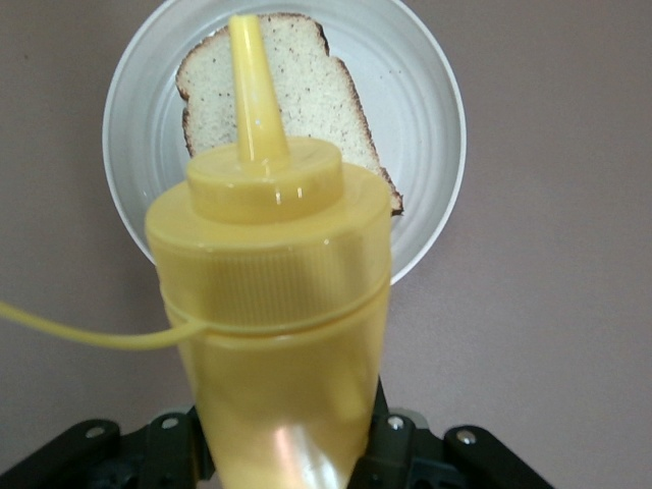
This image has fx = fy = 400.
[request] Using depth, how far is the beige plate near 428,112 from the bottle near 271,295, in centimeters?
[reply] 18.8 centimeters
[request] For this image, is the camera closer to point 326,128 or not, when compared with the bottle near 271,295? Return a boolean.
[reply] false
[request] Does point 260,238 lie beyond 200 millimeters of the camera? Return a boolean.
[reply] false
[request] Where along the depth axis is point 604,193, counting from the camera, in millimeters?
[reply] 248 millimeters
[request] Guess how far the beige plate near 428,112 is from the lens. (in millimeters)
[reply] 229 millimeters
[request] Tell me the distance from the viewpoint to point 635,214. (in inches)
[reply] 9.8 inches
